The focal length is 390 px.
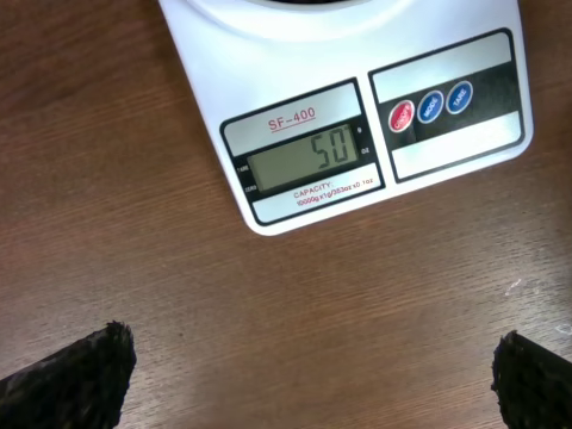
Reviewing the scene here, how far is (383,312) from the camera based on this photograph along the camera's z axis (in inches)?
8.79

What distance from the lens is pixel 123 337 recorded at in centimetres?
9.5

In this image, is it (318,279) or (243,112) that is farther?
(318,279)

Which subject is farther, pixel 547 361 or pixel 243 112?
pixel 243 112

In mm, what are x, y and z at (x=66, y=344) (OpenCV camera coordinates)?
(-129, 77, 239)

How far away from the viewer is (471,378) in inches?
9.03

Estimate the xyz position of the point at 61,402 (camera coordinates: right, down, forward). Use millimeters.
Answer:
(-41, 34, 74)

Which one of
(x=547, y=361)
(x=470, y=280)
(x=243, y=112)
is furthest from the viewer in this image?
(x=470, y=280)

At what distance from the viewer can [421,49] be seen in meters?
0.17

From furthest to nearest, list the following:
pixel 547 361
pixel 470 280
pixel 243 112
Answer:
pixel 470 280 → pixel 243 112 → pixel 547 361

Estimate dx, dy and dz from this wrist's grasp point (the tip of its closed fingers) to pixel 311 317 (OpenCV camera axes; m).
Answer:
(0.008, 0.027, 0.132)

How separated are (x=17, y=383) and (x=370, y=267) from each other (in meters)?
0.17

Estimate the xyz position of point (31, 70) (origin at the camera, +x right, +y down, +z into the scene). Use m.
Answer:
(-0.128, -0.073, 0.207)

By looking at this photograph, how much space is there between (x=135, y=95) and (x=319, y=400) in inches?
8.07

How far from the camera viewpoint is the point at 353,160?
7.42 inches

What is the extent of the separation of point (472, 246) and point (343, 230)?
0.244 feet

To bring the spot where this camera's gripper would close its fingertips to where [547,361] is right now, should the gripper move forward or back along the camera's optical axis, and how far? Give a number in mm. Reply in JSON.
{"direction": "back", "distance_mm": 21}

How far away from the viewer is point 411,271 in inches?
8.54

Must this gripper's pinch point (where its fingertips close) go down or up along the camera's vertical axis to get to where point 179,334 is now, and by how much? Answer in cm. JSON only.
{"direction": "down", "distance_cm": 3.7}

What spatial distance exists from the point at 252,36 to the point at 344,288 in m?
0.14

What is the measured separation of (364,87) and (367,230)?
0.08 metres

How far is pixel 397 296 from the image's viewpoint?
0.22 m

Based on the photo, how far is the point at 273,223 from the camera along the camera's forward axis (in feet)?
0.65

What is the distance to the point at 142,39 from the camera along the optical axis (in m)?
0.20

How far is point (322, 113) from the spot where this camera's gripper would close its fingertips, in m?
0.12

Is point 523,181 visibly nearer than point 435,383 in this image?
Yes

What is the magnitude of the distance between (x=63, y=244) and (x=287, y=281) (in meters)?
0.13
